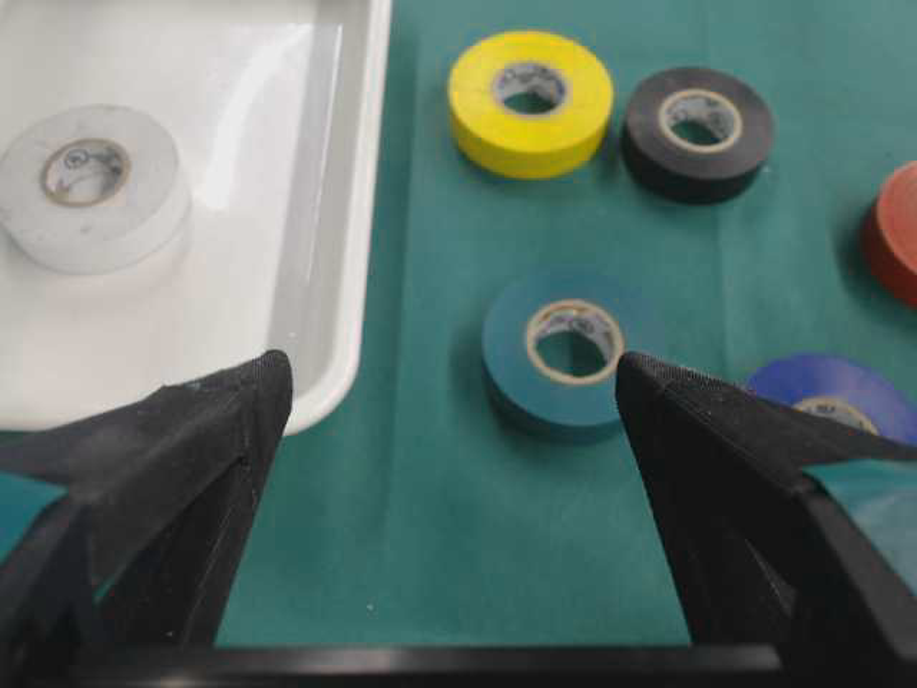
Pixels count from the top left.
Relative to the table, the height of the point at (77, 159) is 0.7 inches.
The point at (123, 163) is 0.9 inches above the table.
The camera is 12.6 inches above the table.
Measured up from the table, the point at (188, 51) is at 0.0 inches.
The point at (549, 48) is 0.7 inches above the table.
